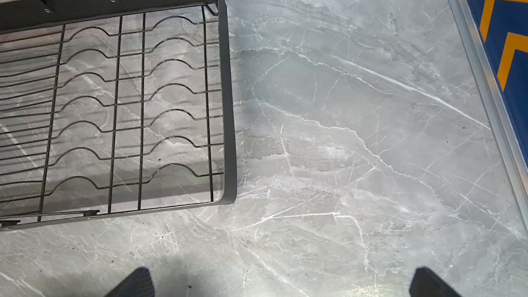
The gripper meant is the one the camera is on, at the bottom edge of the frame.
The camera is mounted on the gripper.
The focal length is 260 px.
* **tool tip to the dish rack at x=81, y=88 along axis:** 312 mm
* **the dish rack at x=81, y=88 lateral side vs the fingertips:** Left
